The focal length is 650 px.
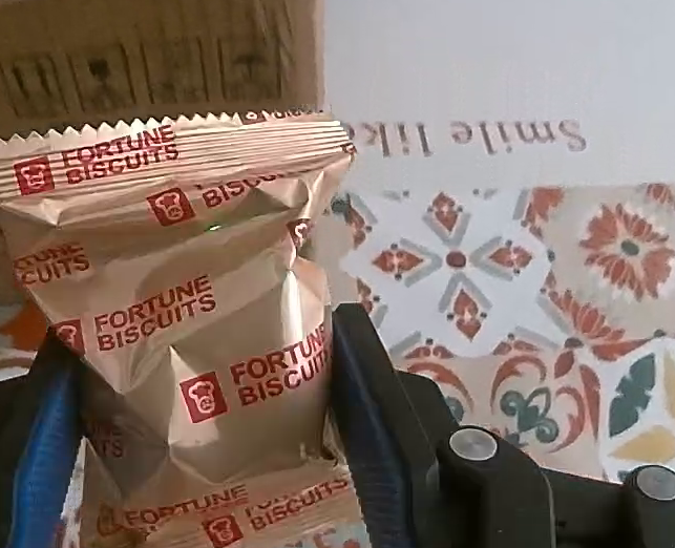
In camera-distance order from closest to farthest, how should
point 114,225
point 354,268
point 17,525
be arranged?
point 17,525
point 114,225
point 354,268

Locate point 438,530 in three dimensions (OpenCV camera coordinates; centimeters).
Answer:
(1.3, 3.1, 7.4)

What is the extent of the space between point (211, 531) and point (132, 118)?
129 mm

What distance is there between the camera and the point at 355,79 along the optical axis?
0.37 metres

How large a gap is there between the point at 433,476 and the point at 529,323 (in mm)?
205

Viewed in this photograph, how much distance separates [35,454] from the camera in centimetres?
7.7

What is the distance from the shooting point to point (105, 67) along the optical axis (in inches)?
6.61

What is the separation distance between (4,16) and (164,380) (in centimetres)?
11.9

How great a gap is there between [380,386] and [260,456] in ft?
0.08

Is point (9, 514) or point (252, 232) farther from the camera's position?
point (252, 232)

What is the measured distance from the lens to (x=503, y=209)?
1.018 ft

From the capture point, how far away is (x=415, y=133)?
341mm

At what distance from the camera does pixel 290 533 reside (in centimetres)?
11.1

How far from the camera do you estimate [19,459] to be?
0.245ft

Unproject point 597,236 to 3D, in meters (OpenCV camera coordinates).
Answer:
(0.129, -0.013, 0.302)

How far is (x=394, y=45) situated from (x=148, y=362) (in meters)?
0.34

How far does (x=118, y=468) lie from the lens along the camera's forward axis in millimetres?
99

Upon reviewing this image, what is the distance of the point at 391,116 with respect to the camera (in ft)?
1.14

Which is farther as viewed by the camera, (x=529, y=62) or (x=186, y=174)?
(x=529, y=62)

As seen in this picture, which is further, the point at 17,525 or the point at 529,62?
the point at 529,62

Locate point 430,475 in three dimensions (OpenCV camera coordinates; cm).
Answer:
(1.3, 2.6, 8.0)

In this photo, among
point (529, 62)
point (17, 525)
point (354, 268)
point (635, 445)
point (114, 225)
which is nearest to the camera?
point (17, 525)

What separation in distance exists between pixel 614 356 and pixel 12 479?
25.0cm
